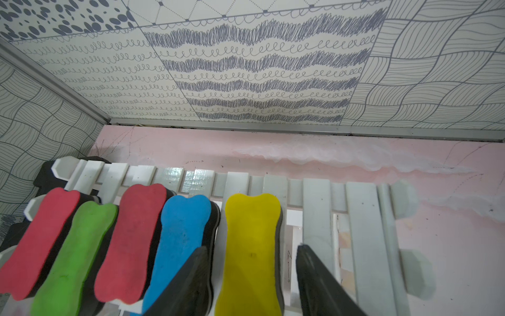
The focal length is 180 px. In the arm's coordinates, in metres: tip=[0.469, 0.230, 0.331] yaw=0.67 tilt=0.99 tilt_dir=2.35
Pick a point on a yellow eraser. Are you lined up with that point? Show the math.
Yellow eraser: at (251, 218)
Where the gripper would land if lowered vertically: (253, 256)
Error right in the image ~ -0.001 m
Error up in the image ~ 0.020 m
Image right, in the arm's axes = (cos(yaw), sin(yaw)) = (cos(0.67), sin(0.67)) = (0.784, 0.621)
Image up, in the arm's axes = (-sin(yaw), cos(yaw)) = (-0.621, 0.784)
Move = error right * image right + error up * image up = -0.001 * (0.784, 0.621) + 0.020 * (-0.621, 0.784) = (-0.013, 0.015) m
Target = tip + move = (0.469, 0.230) + (-0.013, 0.015) = (0.456, 0.245) m
Distance to move = sqrt((-0.013)**2 + 0.015**2) = 0.01985 m
Lined up (within 0.02 m)? 0.01985 < 0.02, so yes
